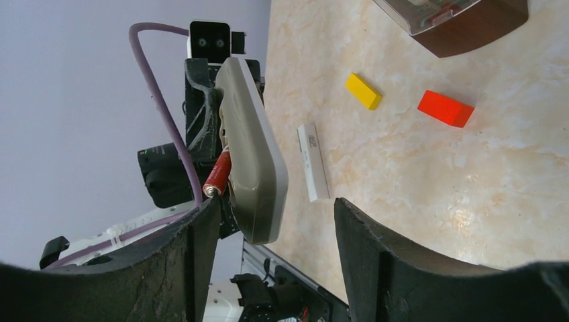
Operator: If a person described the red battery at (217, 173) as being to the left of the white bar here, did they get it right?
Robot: Yes
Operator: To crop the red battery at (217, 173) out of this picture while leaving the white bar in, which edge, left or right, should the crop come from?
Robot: Left
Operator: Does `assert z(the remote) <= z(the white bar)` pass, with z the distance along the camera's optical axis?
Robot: Yes
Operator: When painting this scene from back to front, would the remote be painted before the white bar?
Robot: No
